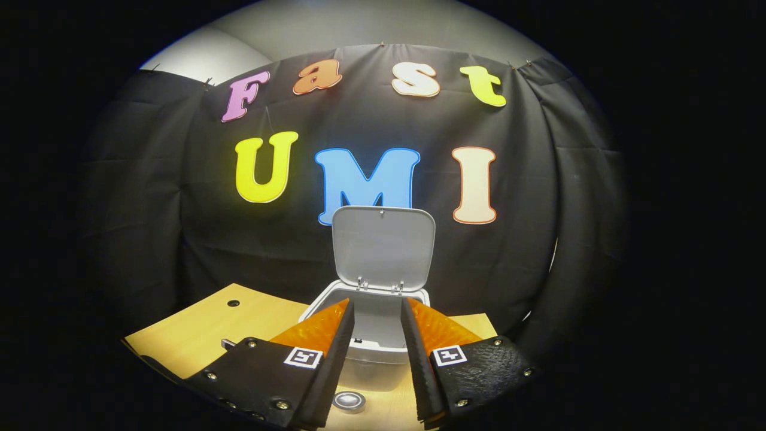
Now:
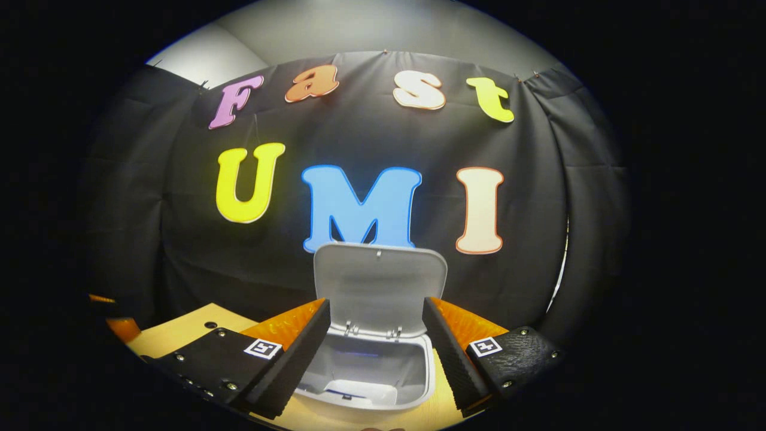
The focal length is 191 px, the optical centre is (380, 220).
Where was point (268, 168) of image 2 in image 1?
[284, 153]
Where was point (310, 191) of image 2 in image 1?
[323, 171]
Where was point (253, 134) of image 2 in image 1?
[266, 124]
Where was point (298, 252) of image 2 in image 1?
[314, 226]
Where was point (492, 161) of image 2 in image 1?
[484, 141]
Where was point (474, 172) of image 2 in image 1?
[468, 151]
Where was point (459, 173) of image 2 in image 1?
[454, 152]
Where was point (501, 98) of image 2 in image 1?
[494, 84]
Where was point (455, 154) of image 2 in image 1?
[450, 135]
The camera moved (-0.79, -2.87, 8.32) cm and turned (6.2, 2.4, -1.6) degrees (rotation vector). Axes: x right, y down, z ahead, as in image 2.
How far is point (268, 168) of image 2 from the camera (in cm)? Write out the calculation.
Match in image 1: (284, 153)
Lens distortion: too large to triangulate
Depth by eye ≈ 51.8 cm
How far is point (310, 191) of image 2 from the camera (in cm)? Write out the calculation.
Match in image 1: (323, 171)
Lens distortion: too large to triangulate
Depth by eye ≈ 52.3 cm
